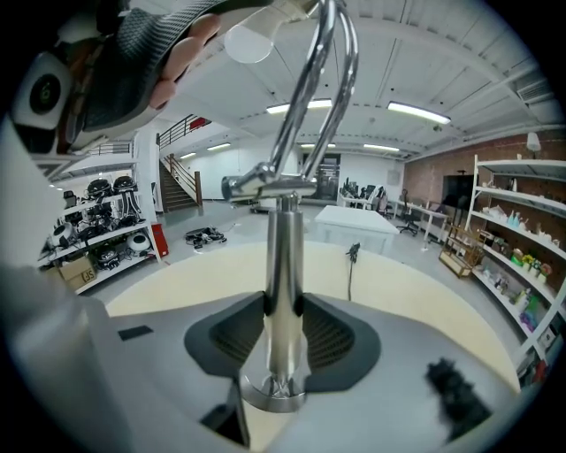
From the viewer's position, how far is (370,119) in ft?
8.409

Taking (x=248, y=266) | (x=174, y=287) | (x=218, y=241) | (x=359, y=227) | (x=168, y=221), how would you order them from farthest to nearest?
(x=168, y=221)
(x=218, y=241)
(x=359, y=227)
(x=248, y=266)
(x=174, y=287)

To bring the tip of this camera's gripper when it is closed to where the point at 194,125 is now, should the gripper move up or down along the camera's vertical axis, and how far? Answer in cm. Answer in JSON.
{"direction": "up", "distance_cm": 416.1}

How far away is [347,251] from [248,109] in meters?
3.944

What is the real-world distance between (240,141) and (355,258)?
5.660 metres

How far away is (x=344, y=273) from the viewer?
39.0 centimetres

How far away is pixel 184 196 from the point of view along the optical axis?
4395mm

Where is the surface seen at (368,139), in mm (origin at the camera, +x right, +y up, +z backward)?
(2965, 3174, -3806)

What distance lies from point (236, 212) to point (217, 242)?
7.099 feet

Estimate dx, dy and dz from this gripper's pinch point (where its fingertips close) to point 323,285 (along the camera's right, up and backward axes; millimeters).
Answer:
(111, -108, -239)

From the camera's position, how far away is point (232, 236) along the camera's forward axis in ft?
8.819

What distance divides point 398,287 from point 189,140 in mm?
6427

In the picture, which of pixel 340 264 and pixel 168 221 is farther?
pixel 168 221

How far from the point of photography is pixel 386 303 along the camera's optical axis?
26.8 cm

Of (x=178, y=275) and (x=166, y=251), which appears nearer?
(x=178, y=275)

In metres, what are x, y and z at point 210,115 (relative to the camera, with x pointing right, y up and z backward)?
(-1.836, 2.725, -2.397)

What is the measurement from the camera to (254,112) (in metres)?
2.859

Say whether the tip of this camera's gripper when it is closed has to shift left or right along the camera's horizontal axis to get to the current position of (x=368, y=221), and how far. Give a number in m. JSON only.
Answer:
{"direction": "right", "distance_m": 0.657}

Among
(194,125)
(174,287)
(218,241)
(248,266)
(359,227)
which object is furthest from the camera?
(194,125)

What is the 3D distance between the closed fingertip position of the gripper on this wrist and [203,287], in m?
0.313

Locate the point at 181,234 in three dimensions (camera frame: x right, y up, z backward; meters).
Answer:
(-2.263, -0.158, -2.463)

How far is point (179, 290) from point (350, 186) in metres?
3.672

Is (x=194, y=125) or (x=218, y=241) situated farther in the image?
(x=194, y=125)

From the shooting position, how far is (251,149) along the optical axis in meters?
4.412

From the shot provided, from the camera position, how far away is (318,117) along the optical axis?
298.2 cm

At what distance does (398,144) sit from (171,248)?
7.120 meters

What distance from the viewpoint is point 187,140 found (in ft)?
12.905
